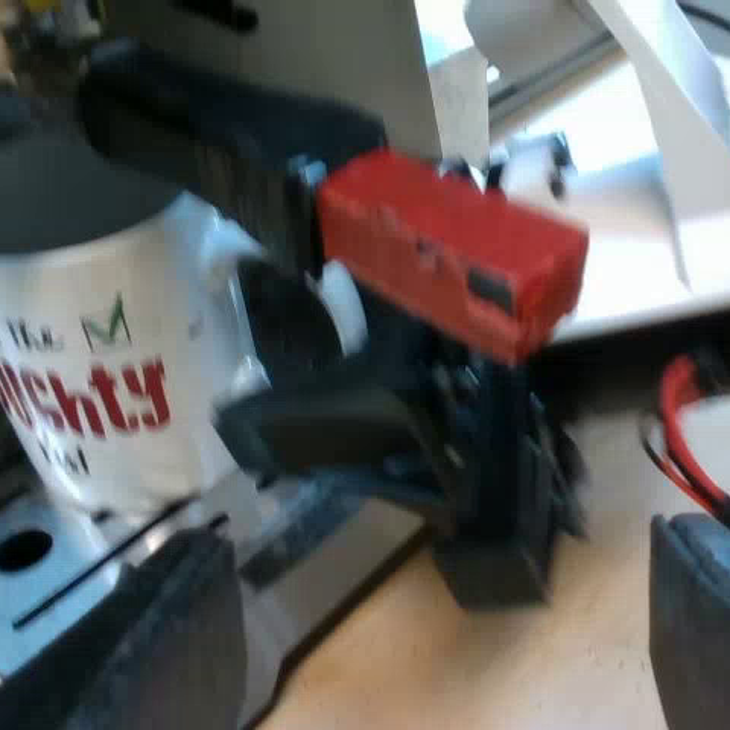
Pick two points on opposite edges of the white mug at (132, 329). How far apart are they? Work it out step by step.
True size ~ 12.1 cm
Edges: (37, 134), (209, 485)
Size in pixels = sqrt((209 - 37)**2 + (485 - 134)**2) = 391 px
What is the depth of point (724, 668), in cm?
9.5
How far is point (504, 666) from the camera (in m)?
0.311
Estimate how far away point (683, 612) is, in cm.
10.6
